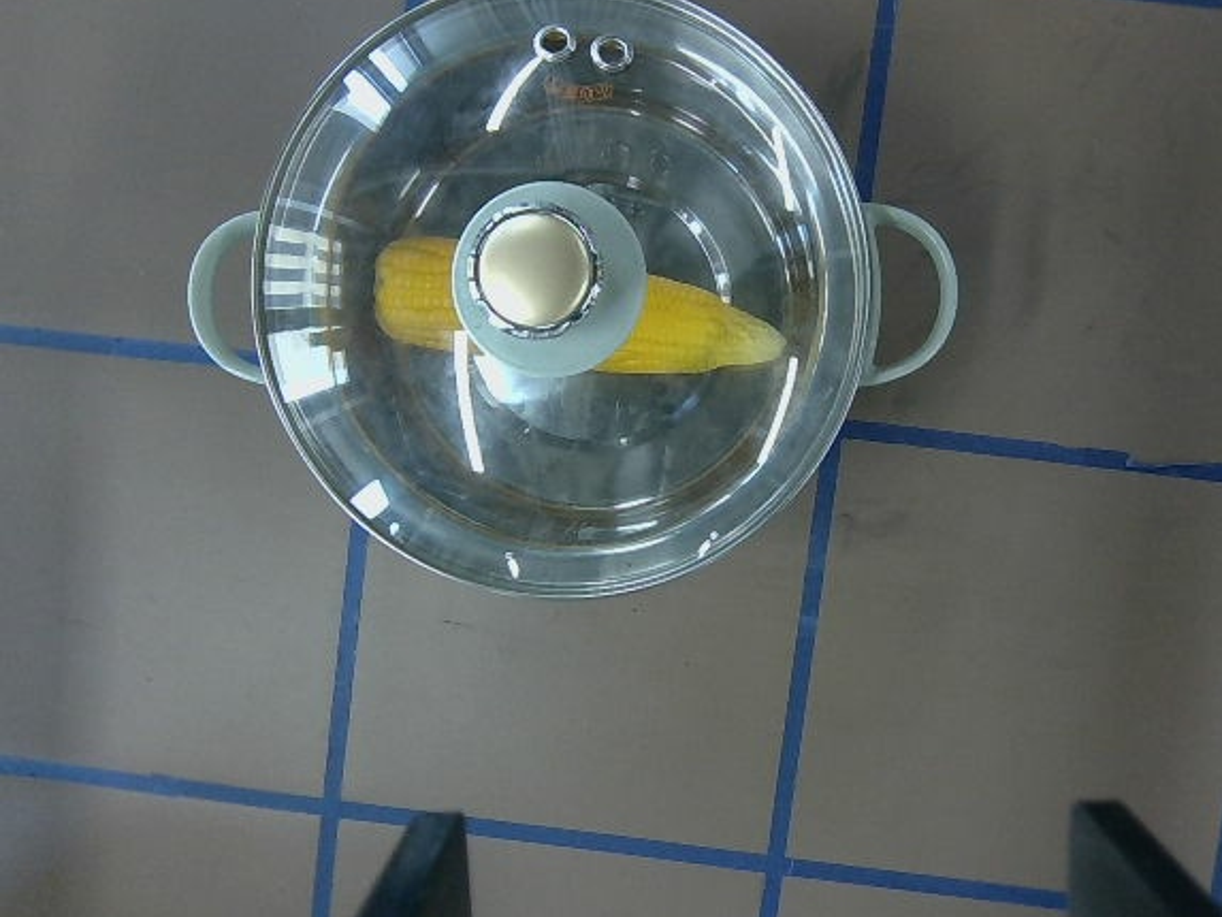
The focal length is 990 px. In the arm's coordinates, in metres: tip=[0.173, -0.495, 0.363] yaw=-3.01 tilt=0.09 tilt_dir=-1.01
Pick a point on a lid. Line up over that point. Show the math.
Lid: at (566, 265)
Spot straight below the gripper: (738, 564)
Gap right in the picture ≈ -0.056 m
Gap up in the picture ≈ 0.122 m
Picture right, in the arm's axes = (cos(yaw), sin(yaw)) = (cos(-3.01), sin(-3.01)) = (-0.991, -0.131)
Picture up, in the arm's axes = (-sin(yaw), cos(yaw)) = (0.131, -0.991)
Move = gap right × picture right + gap up × picture up = -0.056 × (-0.991, -0.131) + 0.122 × (0.131, -0.991) = (0.071, -0.114) m
New position = tip + move = (0.173, -0.495) + (0.071, -0.114) = (0.244, -0.609) m
Length of the move = √(0.071² + (-0.114)²) = 0.134 m
Already lined up (within 0.02 m)? 0.134 ≥ 0.02, so no
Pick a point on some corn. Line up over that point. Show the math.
Corn: at (689, 333)
Spot straight below the gripper: (738, 564)
Gap right in the picture ≈ -0.021 m
Gap up in the picture ≈ 0.112 m
Picture right, in the arm's axes = (cos(yaw), sin(yaw)) = (cos(-3.01), sin(-3.01)) = (-0.991, -0.131)
Picture up, in the arm's axes = (-sin(yaw), cos(yaw)) = (0.131, -0.991)
Move = gap right × picture right + gap up × picture up = -0.021 × (-0.991, -0.131) + 0.112 × (0.131, -0.991) = (0.035, -0.108) m
New position = tip + move = (0.173, -0.495) + (0.035, -0.108) = (0.208, -0.603) m
Length of the move = √(0.035² + (-0.108)²) = 0.114 m
Already lined up (within 0.02 m)? 0.114 ≥ 0.02, so no
